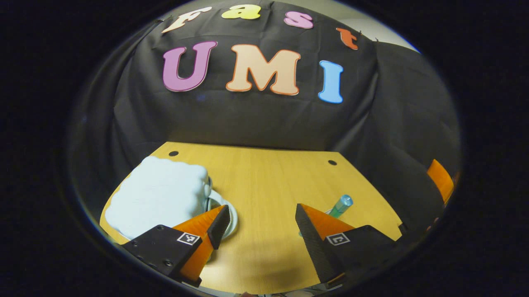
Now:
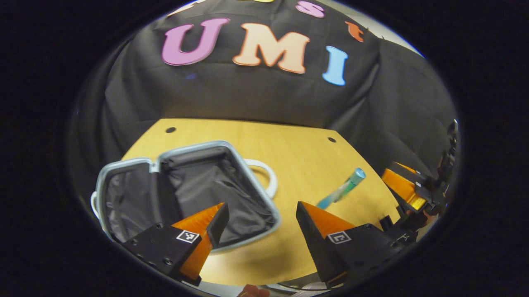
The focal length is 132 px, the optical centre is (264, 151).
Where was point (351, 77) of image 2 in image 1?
[349, 92]
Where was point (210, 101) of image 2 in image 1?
[209, 127]
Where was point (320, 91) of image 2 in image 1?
[317, 112]
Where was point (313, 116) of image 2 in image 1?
[312, 138]
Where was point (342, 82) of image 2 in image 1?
[340, 99]
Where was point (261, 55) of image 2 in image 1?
[252, 80]
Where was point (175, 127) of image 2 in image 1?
[177, 151]
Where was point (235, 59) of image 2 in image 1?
[228, 85]
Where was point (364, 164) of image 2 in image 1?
[367, 185]
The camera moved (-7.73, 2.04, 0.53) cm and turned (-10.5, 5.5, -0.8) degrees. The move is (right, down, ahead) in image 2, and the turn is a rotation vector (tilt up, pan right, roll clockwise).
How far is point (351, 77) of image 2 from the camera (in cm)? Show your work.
Match in image 1: (349, 92)
Lens distortion: too large to triangulate
Estimated depth ≈ 56.1 cm
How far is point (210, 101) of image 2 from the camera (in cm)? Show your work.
Match in image 1: (209, 127)
Lens distortion: too large to triangulate
Estimated depth ≈ 56.0 cm
